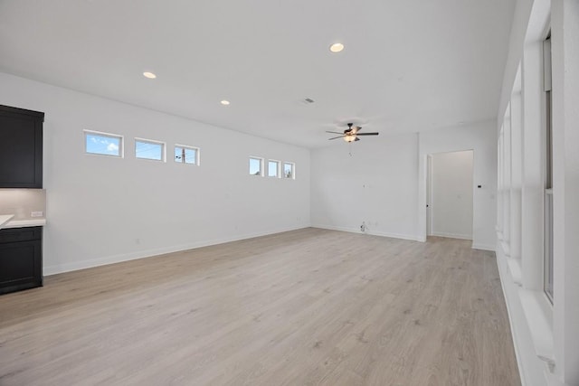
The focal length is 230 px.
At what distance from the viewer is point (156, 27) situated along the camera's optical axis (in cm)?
238

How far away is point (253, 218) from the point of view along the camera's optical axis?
278 inches

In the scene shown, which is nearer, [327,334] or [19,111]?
[327,334]

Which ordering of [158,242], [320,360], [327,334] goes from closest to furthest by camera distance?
[320,360]
[327,334]
[158,242]

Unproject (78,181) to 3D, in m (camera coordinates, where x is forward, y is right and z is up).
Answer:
(4.00, -3.63, 0.20)

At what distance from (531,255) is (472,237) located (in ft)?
18.2

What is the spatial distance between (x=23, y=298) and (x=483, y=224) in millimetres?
8274

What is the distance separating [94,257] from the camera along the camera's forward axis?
13.6ft

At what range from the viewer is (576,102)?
2.65ft

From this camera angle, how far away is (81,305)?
2.77 m

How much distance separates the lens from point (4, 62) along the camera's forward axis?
10.2 ft

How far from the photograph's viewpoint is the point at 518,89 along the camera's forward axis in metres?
2.24

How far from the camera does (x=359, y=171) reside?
775cm

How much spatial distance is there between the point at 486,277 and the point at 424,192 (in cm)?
302

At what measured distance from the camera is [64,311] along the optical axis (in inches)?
103

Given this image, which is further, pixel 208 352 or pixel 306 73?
pixel 306 73

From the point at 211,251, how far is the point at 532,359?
16.6 ft

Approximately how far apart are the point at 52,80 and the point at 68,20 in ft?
6.43

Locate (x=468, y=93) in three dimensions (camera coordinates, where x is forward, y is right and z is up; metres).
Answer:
(3.92, 3.01, 1.68)

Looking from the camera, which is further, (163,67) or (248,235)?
(248,235)

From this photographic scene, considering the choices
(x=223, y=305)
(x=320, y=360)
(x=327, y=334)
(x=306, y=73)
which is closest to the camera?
(x=320, y=360)

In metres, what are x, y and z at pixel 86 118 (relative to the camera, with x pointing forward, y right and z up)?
(4.09, -3.57, 1.30)

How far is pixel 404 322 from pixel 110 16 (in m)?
4.22
